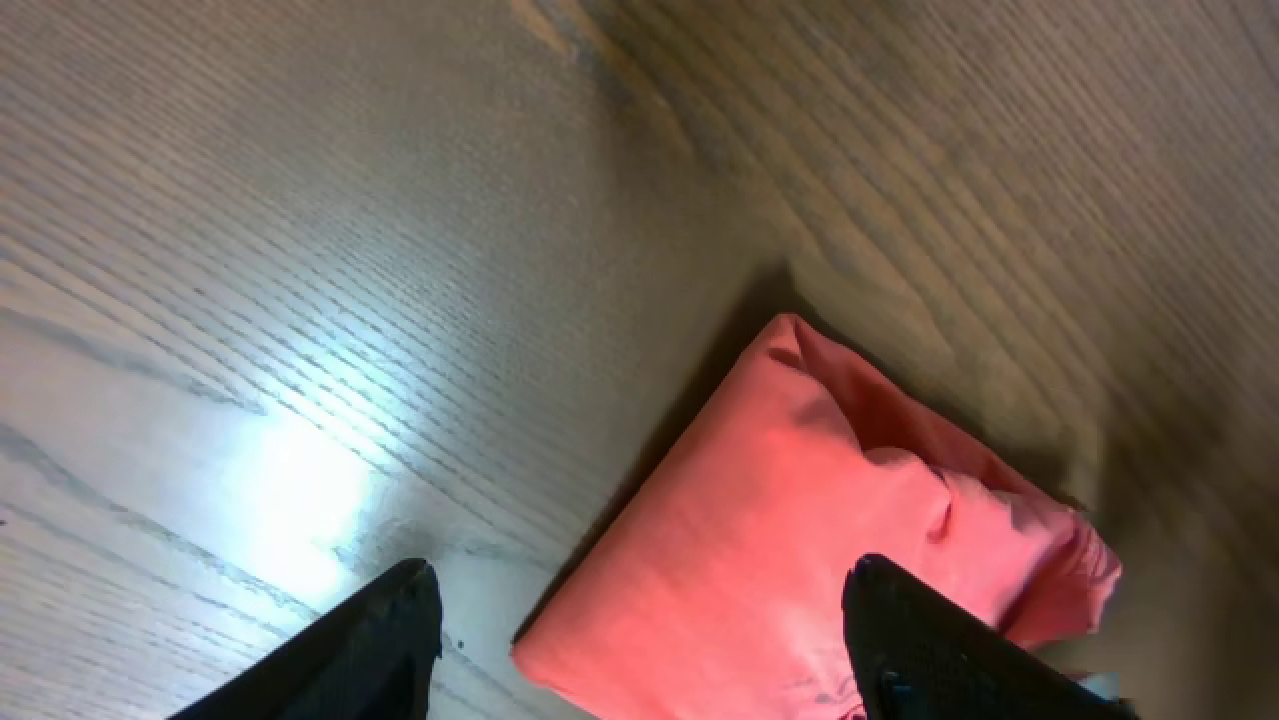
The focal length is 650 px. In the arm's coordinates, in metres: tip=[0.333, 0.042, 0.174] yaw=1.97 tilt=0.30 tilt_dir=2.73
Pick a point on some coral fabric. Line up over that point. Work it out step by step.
Coral fabric: pixel (820, 473)
Spot straight below the gripper: (545, 332)
Error right in the image ≈ 0.098 m
Error up in the image ≈ -0.047 m
Image right, in the arm's axes = (cos(yaw), sin(yaw)) = (cos(1.97), sin(1.97)) = (-0.389, 0.921)
Image up, in the arm's axes = (-sin(yaw), cos(yaw)) = (-0.921, -0.389)
Move = error right × image right + error up × image up = 0.098 × (-0.389, 0.921) + (-0.047) × (-0.921, -0.389) = (0.005, 0.109) m
Goal = tip + move = (0.333, 0.042) + (0.005, 0.109) = (0.338, 0.151) m
Distance to move = √(0.005² + 0.109²) = 0.109 m
Lined up before moving (within 0.02 m)? 0.109 ≥ 0.02, so no
